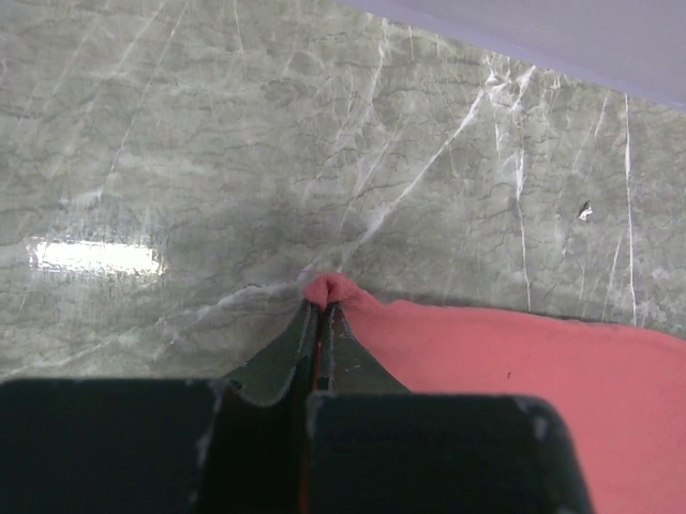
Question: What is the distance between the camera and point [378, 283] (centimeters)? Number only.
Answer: 24

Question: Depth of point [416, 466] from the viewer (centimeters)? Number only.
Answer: 3

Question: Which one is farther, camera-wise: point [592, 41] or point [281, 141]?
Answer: point [592, 41]

